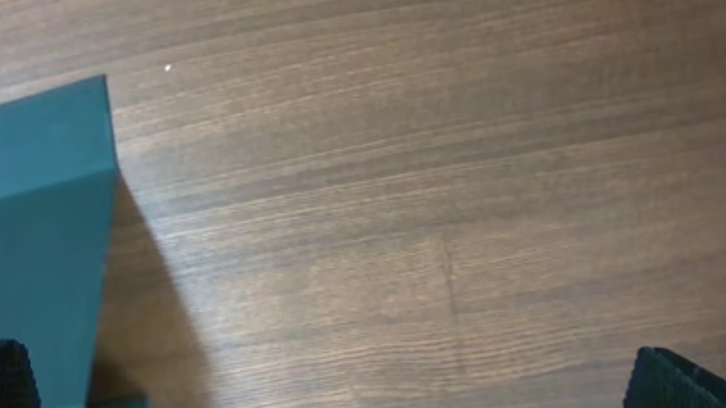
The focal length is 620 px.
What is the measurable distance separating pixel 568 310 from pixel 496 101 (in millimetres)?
148

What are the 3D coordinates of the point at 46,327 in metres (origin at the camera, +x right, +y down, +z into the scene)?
(-0.202, 0.079, 0.388)

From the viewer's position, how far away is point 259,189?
0.442 meters

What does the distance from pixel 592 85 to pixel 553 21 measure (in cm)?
5.4

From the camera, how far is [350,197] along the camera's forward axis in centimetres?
43.4

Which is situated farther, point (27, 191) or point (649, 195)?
point (27, 191)

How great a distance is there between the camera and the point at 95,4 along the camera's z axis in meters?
0.477

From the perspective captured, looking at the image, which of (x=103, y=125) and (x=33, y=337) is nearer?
(x=33, y=337)

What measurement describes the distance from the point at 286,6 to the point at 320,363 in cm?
26.3

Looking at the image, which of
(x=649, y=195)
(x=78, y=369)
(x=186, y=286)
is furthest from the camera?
(x=186, y=286)

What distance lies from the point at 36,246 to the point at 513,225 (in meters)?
0.333

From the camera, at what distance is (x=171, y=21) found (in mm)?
468

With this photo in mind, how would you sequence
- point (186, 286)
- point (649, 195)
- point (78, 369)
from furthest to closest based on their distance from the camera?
1. point (186, 286)
2. point (649, 195)
3. point (78, 369)

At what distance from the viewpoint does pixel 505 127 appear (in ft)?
1.406

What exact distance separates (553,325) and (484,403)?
0.066 meters

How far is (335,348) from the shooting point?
42.3cm

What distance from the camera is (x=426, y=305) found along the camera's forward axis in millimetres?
420

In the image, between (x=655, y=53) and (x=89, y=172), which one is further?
(x=89, y=172)

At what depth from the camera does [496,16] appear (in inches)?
17.28

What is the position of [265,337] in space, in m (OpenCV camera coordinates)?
(-0.068, 0.091, 0.429)

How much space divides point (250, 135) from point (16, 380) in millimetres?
368

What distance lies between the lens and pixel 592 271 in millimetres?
411

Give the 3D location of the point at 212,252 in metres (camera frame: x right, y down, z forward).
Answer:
(-0.108, 0.034, 0.441)
